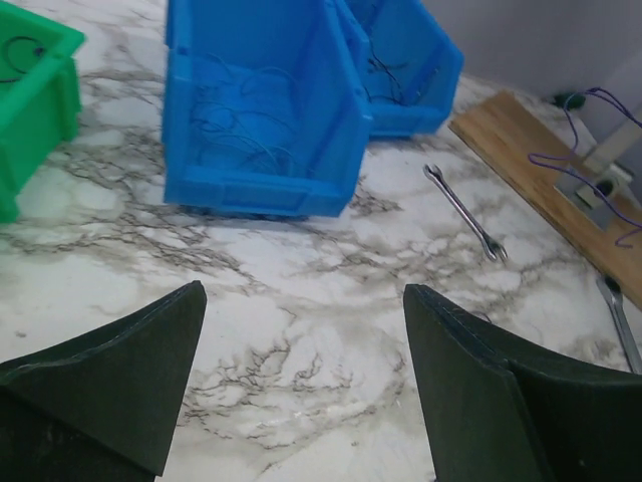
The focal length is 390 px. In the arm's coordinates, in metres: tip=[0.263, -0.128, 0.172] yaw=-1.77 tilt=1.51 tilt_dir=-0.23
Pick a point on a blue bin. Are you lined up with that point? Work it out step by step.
Blue bin: pixel (268, 119)
Where the gripper would land if it went straight down: (226, 398)
Offset right in the image ≈ 0.002 m
Offset up in the image ≈ 0.289 m
Image right, in the arm's axes = (cos(yaw), sin(yaw)) = (cos(-1.77), sin(-1.77)) = (-0.198, -0.980)
Image up, in the arm's axes = (-sin(yaw), cos(yaw)) = (0.980, -0.198)
Move = offset right × image right + offset up × image up = 0.002 × (-0.198, -0.980) + 0.289 × (0.980, -0.198) = (0.283, -0.059) m
Goal = tip + move = (0.263, -0.128) + (0.283, -0.059) = (0.546, -0.187) m
Length of the move = √(0.283² + (-0.059)²) = 0.289 m
Lined up (within 0.02 m)? 0.289 ≥ 0.02, so no
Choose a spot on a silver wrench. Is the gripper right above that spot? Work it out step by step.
Silver wrench: pixel (494, 248)
Where the gripper would land if it went straight down: (226, 398)
Offset right in the image ≈ 0.288 m
Offset up in the image ≈ 0.199 m
Image right, in the arm's axes = (cos(yaw), sin(yaw)) = (cos(-1.77), sin(-1.77)) = (-0.198, -0.980)
Image up, in the arm's axes = (-sin(yaw), cos(yaw)) = (0.980, -0.198)
Move = offset right × image right + offset up × image up = 0.288 × (-0.198, -0.980) + 0.199 × (0.980, -0.198) = (0.138, -0.322) m
Goal = tip + move = (0.263, -0.128) + (0.138, -0.322) = (0.401, -0.450) m
Length of the move = √(0.138² + (-0.322)²) = 0.350 m
Lined up (within 0.02 m)? 0.350 ≥ 0.02, so no
